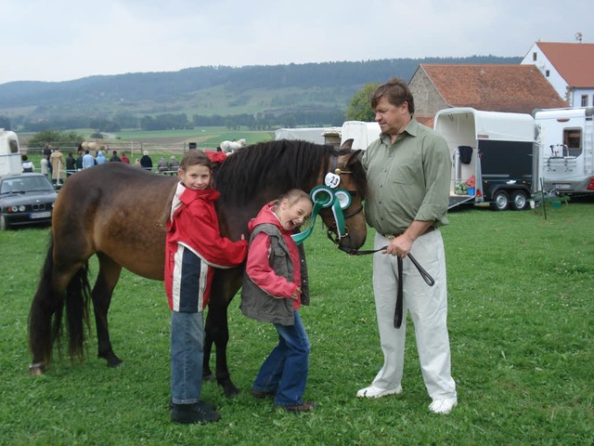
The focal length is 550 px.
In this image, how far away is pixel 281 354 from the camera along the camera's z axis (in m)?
4.18

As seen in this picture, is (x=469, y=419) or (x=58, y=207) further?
(x=58, y=207)

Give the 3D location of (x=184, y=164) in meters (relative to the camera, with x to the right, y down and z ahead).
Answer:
(-0.75, -0.38, 3.67)

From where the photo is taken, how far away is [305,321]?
6059 mm

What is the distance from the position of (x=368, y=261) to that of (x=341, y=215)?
5826 millimetres

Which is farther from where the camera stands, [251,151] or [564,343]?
[564,343]

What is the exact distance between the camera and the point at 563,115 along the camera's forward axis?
778 inches

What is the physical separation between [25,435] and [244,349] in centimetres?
207

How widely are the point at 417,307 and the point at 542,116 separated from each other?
62.3 feet

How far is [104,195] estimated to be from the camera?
4.77 m

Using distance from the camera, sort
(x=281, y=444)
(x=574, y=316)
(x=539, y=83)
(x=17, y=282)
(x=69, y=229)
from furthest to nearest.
1. (x=539, y=83)
2. (x=17, y=282)
3. (x=574, y=316)
4. (x=69, y=229)
5. (x=281, y=444)

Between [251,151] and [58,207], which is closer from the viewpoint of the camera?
[251,151]

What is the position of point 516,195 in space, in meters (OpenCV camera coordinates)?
(7.14, -0.89, 18.00)

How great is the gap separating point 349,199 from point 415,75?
52.2m

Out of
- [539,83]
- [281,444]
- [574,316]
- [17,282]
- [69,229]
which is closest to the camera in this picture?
[281,444]

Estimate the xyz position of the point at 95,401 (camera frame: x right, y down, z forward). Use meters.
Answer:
(-1.57, 1.39, 4.30)

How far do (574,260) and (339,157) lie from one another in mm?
6244

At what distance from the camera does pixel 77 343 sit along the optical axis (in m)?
5.02

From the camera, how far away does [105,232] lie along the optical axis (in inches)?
185

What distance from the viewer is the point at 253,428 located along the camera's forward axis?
12.3 ft

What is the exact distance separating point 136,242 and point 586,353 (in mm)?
3985

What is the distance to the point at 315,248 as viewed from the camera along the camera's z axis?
10969mm

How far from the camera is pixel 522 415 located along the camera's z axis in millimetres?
3781
